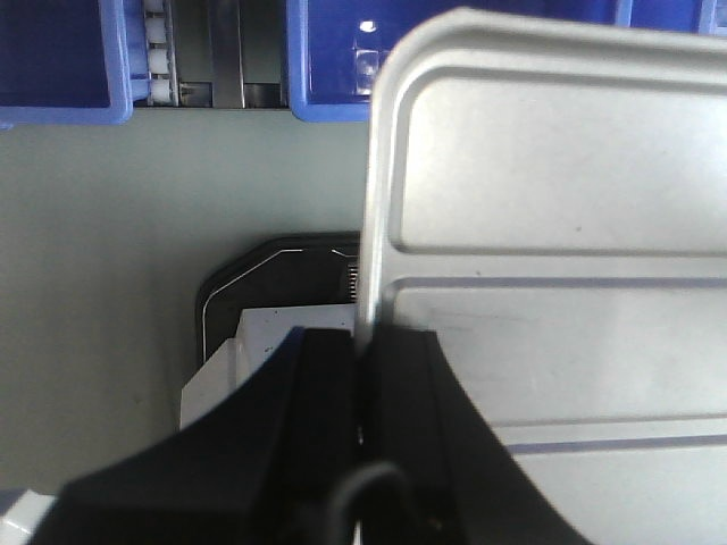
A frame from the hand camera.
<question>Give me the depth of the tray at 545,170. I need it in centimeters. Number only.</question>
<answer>12.8</answer>
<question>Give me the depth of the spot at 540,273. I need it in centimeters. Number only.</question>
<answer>13.5</answer>
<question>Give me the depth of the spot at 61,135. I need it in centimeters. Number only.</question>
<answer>98.2</answer>
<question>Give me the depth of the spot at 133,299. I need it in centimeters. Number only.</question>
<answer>90.5</answer>
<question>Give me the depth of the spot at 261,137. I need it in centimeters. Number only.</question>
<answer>94.5</answer>
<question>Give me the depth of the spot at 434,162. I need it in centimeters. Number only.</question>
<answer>12.4</answer>
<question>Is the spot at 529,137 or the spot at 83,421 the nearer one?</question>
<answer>spot at 529,137</answer>
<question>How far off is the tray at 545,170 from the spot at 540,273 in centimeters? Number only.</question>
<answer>2.4</answer>
